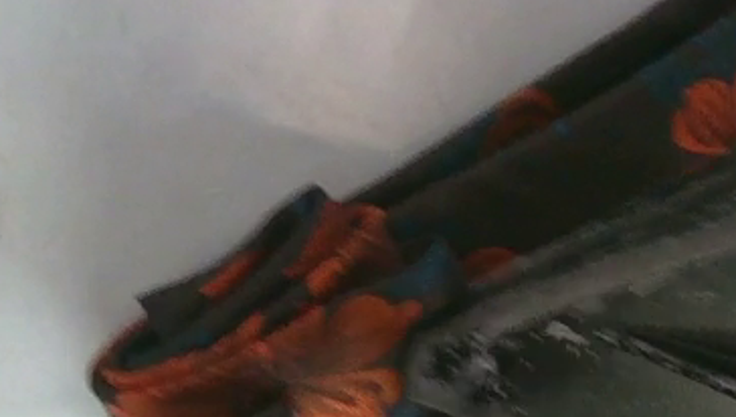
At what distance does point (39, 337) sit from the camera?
14.4cm

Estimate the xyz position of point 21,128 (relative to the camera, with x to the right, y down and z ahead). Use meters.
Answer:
(-0.054, -0.012, 0.139)

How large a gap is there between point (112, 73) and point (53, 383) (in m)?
0.05

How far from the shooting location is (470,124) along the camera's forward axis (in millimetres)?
176

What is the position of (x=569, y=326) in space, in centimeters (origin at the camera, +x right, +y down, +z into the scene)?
(3.2, 1.9, 13.7)

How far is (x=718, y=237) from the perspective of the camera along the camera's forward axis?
4.86 inches

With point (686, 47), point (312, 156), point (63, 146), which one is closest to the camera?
point (63, 146)

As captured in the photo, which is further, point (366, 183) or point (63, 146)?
point (366, 183)

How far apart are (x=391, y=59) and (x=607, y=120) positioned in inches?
1.87

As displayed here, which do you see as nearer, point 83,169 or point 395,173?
point 83,169

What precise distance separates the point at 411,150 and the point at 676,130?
0.06m

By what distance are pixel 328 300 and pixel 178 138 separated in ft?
0.12

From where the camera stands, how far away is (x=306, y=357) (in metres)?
0.14

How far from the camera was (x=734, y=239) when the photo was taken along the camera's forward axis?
0.12m

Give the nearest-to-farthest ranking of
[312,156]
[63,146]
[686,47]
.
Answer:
[63,146] < [312,156] < [686,47]

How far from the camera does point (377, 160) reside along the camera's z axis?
168 mm

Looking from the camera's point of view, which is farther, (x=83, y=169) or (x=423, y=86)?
(x=423, y=86)

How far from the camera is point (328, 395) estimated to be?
0.14 m

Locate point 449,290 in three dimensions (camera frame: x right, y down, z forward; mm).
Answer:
(15, 15, 156)

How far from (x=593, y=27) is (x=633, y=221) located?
5.8cm

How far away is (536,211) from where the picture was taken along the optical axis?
0.575ft

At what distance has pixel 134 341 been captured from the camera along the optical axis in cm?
14.8

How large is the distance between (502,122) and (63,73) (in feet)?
0.28
